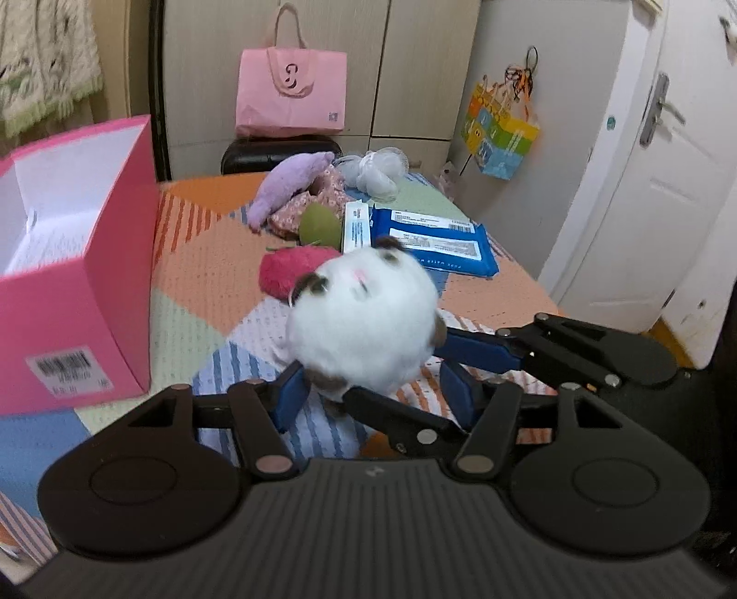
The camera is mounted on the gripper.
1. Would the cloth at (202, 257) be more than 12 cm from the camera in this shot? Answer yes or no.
yes
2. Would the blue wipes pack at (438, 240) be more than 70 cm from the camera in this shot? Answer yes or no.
no
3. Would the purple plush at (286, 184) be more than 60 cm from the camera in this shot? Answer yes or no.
no
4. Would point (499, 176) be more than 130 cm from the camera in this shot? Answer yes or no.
no
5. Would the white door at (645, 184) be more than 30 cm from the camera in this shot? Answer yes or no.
yes
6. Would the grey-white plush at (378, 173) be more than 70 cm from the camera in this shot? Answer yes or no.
no
